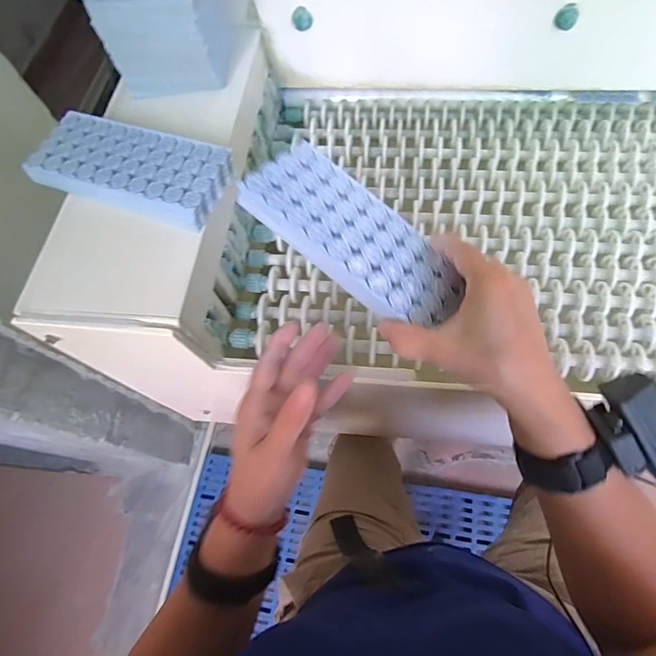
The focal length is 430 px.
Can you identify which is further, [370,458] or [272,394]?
[370,458]

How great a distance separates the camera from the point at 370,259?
31.7 centimetres

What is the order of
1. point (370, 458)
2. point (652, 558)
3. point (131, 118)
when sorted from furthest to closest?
1. point (370, 458)
2. point (131, 118)
3. point (652, 558)

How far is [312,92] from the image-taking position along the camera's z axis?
631mm

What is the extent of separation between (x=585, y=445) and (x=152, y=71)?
532 millimetres

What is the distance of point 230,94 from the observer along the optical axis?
19.16 inches

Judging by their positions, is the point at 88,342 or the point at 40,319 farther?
the point at 88,342

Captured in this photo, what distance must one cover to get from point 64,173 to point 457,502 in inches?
47.06

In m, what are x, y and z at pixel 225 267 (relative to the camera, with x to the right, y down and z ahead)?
(-0.106, -0.065, 0.465)

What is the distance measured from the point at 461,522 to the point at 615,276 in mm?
940

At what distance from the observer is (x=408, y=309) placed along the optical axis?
0.307m

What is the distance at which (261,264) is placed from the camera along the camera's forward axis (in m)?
0.524

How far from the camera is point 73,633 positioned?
1467 millimetres

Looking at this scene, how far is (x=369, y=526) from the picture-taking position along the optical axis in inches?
23.77

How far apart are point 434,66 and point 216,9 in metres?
0.296

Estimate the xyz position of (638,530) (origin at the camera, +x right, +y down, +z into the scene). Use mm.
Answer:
(199, 129, 270)

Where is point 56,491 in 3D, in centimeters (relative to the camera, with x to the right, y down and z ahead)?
(-84.3, 50.9, 143.4)

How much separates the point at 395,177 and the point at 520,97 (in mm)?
223

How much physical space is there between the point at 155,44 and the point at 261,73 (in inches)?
5.76

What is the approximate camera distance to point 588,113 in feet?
1.811

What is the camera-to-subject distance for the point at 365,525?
1.985ft

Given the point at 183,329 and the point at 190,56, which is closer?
the point at 183,329

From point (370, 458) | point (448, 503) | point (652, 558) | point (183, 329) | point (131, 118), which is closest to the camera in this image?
point (652, 558)
